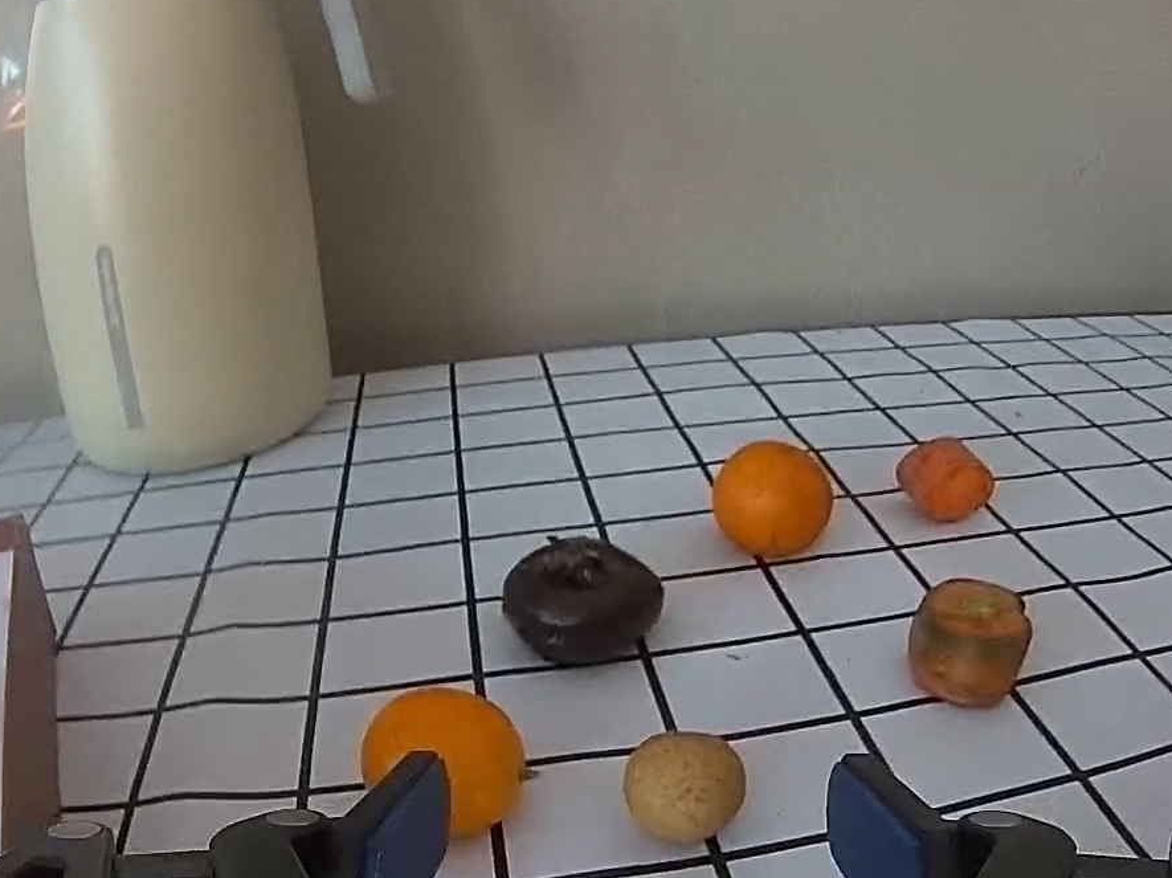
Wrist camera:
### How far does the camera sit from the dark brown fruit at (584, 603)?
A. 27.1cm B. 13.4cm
A

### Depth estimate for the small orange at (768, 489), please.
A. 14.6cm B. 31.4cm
B

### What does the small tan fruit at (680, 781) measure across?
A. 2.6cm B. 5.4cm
A

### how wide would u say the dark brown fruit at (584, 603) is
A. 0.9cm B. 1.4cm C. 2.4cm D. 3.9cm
D

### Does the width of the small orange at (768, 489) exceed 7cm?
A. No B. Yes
A

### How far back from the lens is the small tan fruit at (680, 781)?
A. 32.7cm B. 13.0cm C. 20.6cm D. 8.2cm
C

